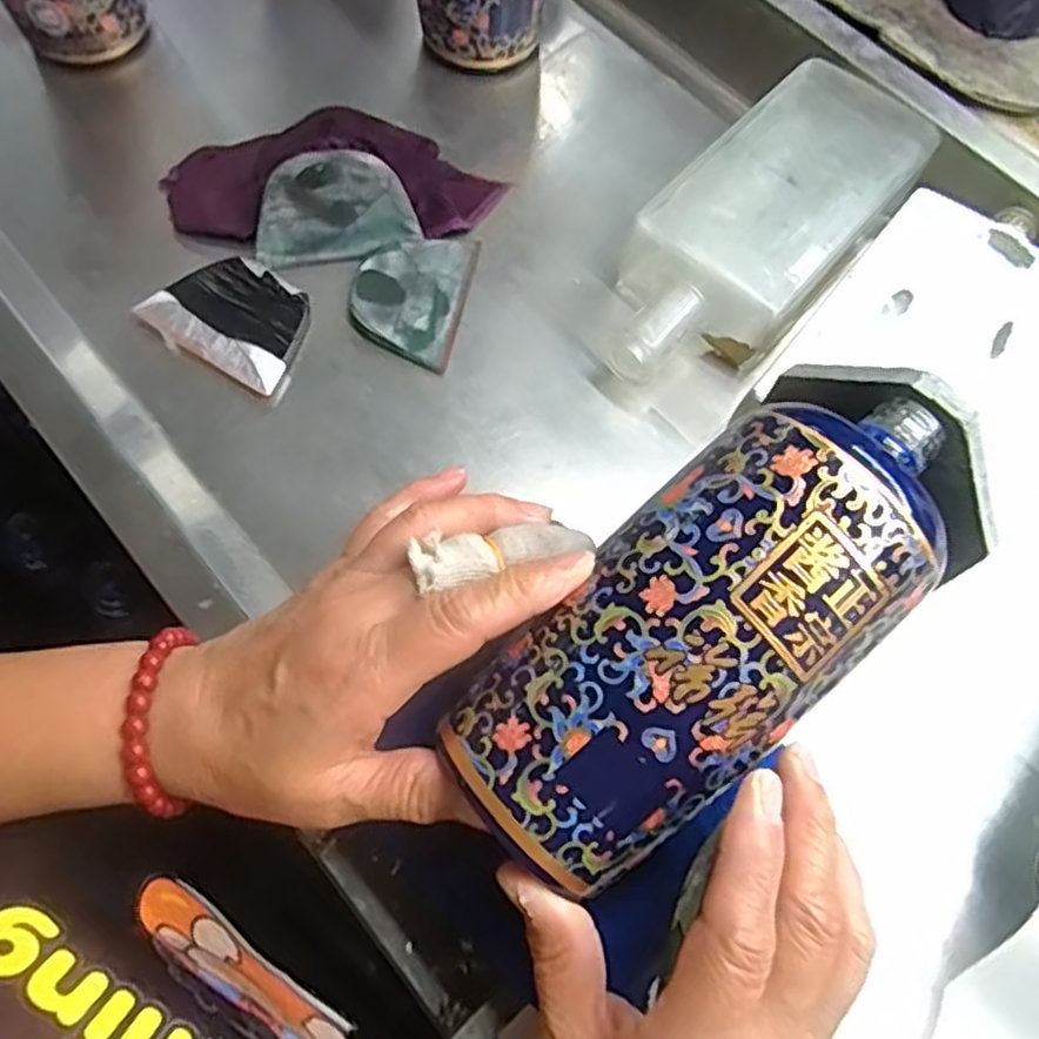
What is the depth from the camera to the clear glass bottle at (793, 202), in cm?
42.6
